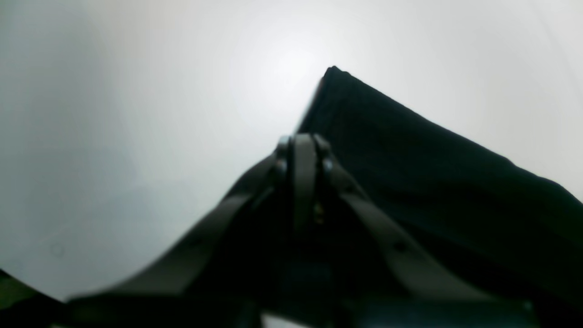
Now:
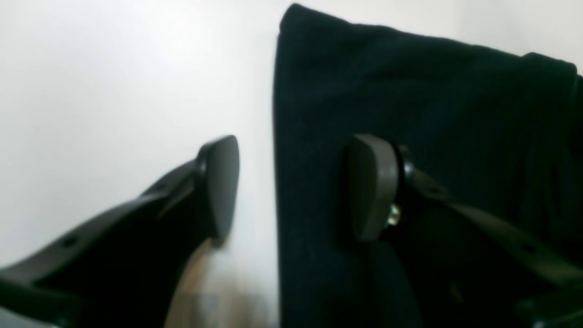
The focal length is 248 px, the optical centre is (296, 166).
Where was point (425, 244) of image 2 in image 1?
on the gripper
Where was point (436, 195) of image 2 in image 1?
on the gripper
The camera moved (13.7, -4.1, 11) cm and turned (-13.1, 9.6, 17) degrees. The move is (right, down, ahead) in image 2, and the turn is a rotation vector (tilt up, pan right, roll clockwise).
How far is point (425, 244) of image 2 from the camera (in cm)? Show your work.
Match in image 1: it moves with the camera, so can't triangulate
Estimated depth ≈ 7.8 cm
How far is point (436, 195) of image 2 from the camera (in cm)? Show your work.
Match in image 1: it moves with the camera, so can't triangulate
Estimated depth ≈ 7.5 cm
